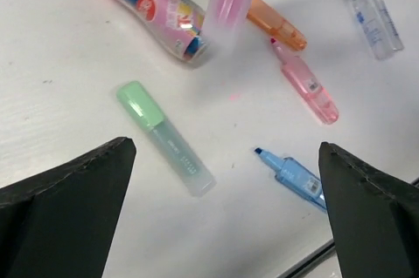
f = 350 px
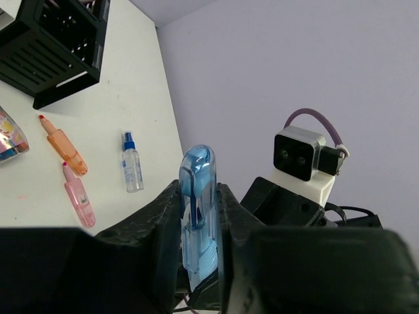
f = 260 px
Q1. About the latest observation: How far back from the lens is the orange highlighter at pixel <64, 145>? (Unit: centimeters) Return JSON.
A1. {"estimate_cm": 40.8}

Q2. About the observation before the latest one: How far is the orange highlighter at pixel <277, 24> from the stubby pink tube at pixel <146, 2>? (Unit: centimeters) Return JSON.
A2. {"estimate_cm": 14.7}

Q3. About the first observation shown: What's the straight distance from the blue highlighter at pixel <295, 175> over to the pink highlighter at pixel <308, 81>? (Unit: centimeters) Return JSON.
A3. {"estimate_cm": 10.5}

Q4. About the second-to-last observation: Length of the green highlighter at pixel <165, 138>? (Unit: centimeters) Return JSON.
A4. {"estimate_cm": 11.8}

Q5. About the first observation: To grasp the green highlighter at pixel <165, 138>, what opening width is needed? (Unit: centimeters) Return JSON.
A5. {"estimate_cm": 2.3}

